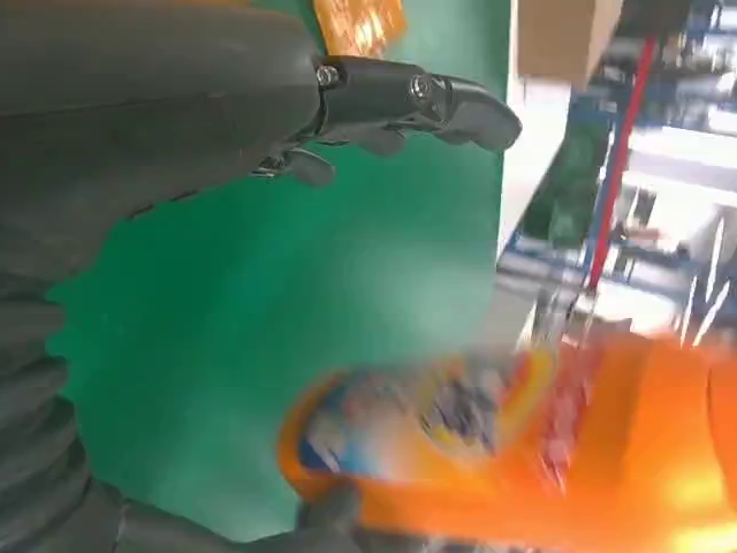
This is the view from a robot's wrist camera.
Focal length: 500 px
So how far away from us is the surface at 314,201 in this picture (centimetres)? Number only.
46.8
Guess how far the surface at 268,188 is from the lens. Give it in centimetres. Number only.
40.7
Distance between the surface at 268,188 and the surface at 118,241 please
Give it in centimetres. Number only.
13.3
